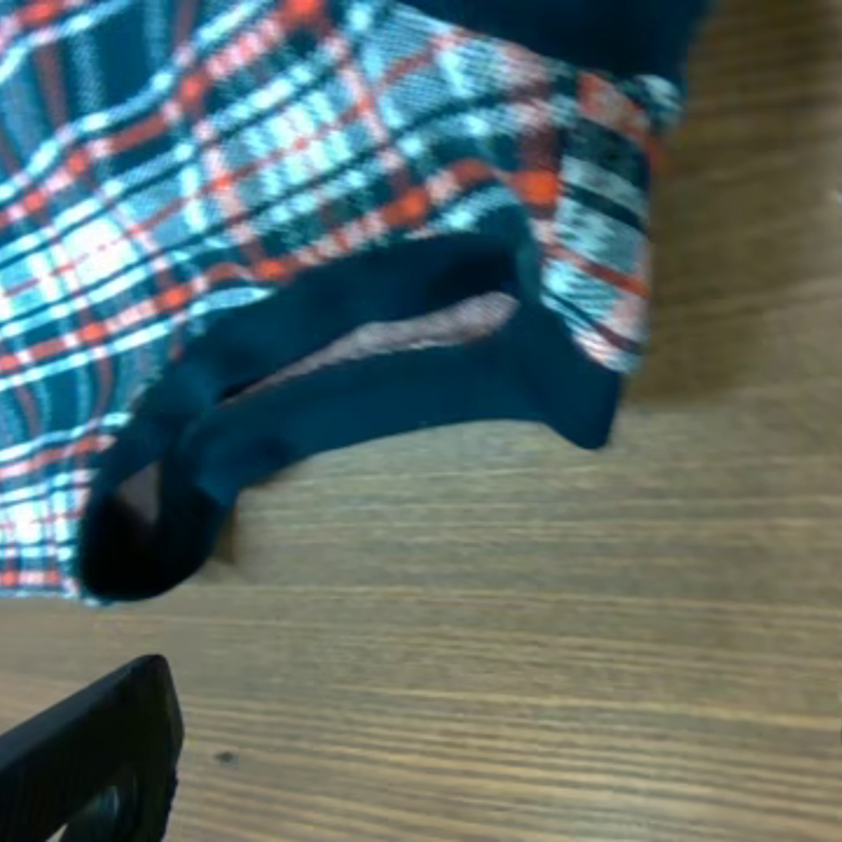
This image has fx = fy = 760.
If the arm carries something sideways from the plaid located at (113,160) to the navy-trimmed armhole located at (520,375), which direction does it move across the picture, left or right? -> right
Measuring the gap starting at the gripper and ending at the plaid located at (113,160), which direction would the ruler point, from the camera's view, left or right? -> left
